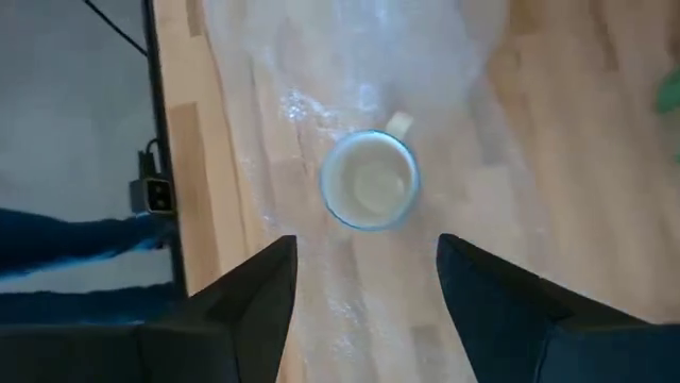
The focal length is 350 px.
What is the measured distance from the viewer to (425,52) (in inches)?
15.74

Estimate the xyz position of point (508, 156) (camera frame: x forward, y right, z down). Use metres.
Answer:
(0.369, 0.181, -0.039)

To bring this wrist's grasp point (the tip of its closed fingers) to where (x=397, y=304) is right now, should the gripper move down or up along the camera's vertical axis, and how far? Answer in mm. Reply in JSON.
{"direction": "down", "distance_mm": 104}

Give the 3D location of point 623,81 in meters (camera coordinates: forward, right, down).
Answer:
(0.351, 0.291, -0.115)

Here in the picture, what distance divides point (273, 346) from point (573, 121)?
15.54 inches

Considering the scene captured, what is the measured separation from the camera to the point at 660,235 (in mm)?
330

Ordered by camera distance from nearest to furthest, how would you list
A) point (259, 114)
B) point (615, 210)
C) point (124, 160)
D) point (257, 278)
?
point (257, 278), point (615, 210), point (259, 114), point (124, 160)

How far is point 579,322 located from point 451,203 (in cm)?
33.1

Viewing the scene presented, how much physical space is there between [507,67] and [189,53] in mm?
410

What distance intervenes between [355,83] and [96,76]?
161.3 centimetres

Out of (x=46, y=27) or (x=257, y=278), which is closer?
(x=257, y=278)

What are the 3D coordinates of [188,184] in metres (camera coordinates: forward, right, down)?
(0.457, -0.201, -0.012)

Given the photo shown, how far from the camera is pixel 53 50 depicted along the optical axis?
1612 millimetres

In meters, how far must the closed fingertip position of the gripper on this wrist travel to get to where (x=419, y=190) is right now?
0.289

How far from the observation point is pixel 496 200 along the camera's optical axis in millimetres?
368

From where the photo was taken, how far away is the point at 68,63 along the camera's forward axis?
1581mm

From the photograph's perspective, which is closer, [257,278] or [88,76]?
[257,278]

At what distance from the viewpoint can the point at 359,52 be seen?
0.419 metres

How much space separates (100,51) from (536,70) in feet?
5.988

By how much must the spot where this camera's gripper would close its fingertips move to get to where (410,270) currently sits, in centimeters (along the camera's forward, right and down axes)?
(27.2, 6.7, 6.6)

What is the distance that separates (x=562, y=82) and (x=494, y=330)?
1.253ft

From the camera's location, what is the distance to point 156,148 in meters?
0.478

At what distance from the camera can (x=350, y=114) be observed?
0.414 m

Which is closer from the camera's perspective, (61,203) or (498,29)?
(498,29)

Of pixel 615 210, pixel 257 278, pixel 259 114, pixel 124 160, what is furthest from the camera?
pixel 124 160

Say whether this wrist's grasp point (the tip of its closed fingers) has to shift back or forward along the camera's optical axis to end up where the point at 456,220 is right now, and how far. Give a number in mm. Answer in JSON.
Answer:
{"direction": "forward", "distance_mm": 266}

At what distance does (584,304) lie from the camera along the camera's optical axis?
0.208 ft
